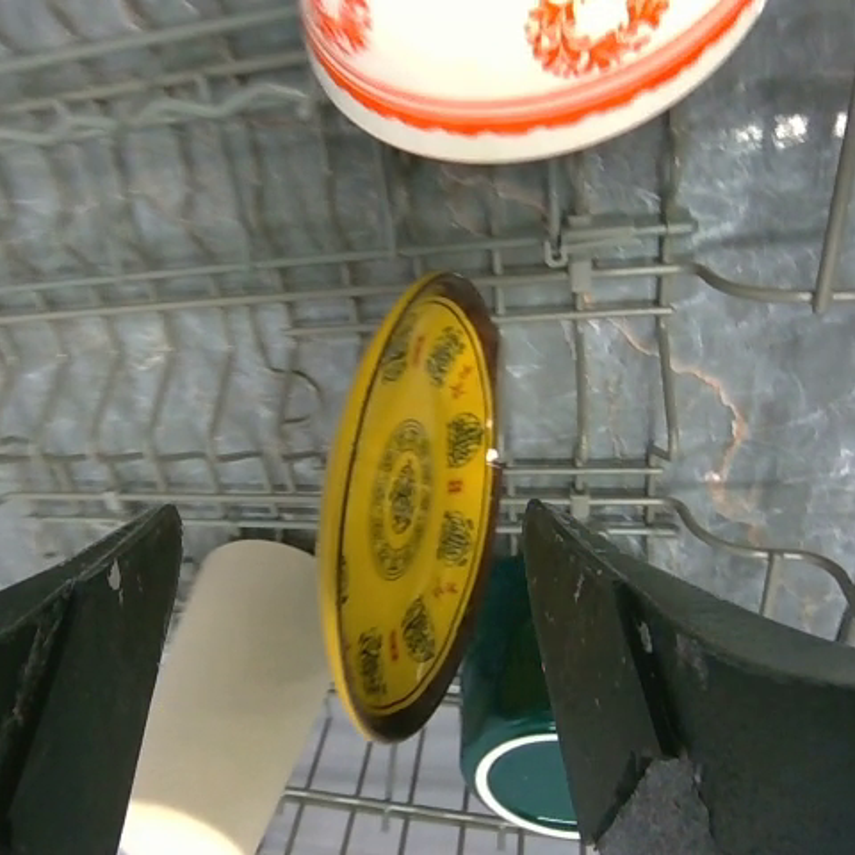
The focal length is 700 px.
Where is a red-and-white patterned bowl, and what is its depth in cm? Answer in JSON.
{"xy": [494, 81], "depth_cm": 14.0}
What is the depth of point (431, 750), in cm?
40.4
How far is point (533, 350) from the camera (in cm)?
27.3
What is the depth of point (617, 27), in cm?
13.3
